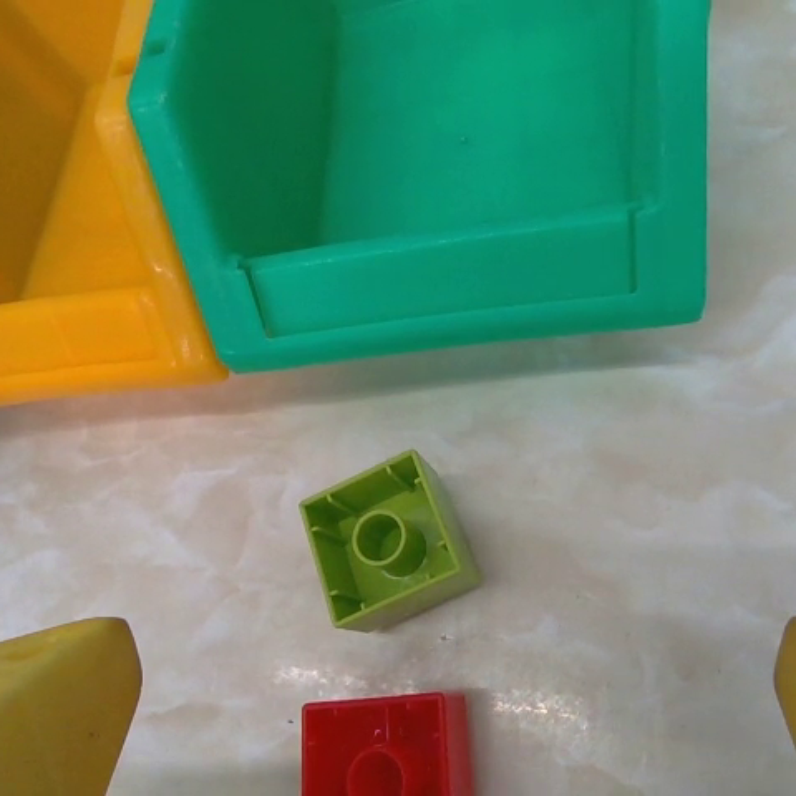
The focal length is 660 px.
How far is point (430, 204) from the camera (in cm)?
21.1
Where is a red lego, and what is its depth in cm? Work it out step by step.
Pixel: (390, 745)
Opposite edges: (302, 744), (468, 744)
Size in the image = 468 - 302 = 166 px
Actual size: about 3.5 cm
Distance = focal length * actual size / size in the image = 660 * 3.5 / 166 = 13.9 cm
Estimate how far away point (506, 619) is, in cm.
15.8
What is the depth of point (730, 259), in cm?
18.0
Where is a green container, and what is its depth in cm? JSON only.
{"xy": [390, 174], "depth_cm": 22.0}
